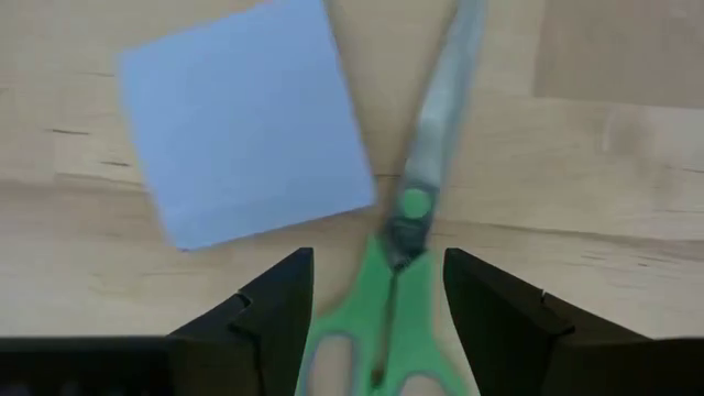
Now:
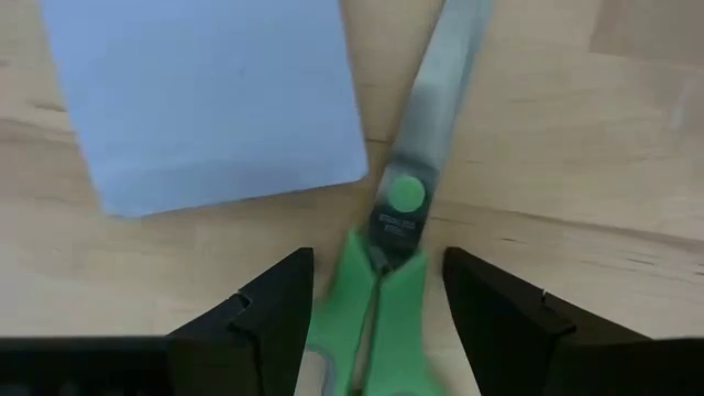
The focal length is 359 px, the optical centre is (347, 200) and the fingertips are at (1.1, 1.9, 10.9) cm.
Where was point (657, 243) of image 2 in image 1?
[604, 242]
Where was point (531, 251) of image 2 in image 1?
[510, 254]
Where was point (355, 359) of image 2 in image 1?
[377, 342]
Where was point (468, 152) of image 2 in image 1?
[454, 180]
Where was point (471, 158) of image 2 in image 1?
[457, 185]
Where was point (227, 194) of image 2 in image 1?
[265, 223]
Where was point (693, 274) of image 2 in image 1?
[636, 265]
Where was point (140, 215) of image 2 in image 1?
[199, 246]
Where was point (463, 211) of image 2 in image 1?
[453, 226]
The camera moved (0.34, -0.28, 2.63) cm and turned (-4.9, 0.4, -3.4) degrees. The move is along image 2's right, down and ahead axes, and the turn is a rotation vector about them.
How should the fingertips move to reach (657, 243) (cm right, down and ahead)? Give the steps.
Match in image 1: (604, 242)
Lens distortion: small
Without the rotation = (604, 242) rotated by (4.9, -0.4, 3.4) degrees = (596, 226)
Disparity in x = 596 - 657 = -61 px
Pixels from centre = 596 - 347 = 249 px
Depth = (focal length * move right - pixels from centre * move ahead) / disparity = (359 * 0.34 - 249 * 2.63) / (-61) = (122.06 - 654.87) / (-61) = -532.81 / (-61) = 8.7 cm
Right of the camera = (x - centre x) * depth / focal length = (657 - 347) * 8.7 / 359 = 7.5 cm
Down from the camera = (y - centre y) * depth / focal length = (243 - 200) * 8.7 / 359 = 1.0 cm
From the fingertips = (right, down, depth) - fingertips = (7.5, 1.0, 8.7) - (1.1, 1.9, 10.9) = (6.4, -0.9, -2.2) cm
Between the fingers? no
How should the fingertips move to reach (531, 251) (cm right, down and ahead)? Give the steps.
Match in image 1: (510, 254)
Lens distortion: small
Without the rotation = (510, 254) rotated by (4.9, -0.4, 3.4) degrees = (503, 232)
Disparity in x = 503 - 531 = -28 px
Pixels from centre = 503 - 347 = 156 px
Depth = (focal length * move right - pixels from centre * move ahead) / disparity = (359 * 0.34 - 156 * 2.63) / (-28) = (122.06 - 410.28) / (-28) = -288.22 / (-28) = 10.3 cm
Right of the camera = (x - centre x) * depth / focal length = (531 - 347) * 10.3 / 359 = 5.3 cm
Down from the camera = (y - centre y) * depth / focal length = (251 - 200) * 10.3 / 359 = 1.5 cm
From the fingertips = (right, down, depth) - fingertips = (5.3, 1.5, 10.3) - (1.1, 1.9, 10.9) = (4.2, -0.4, -0.6) cm
Between the fingers? maybe
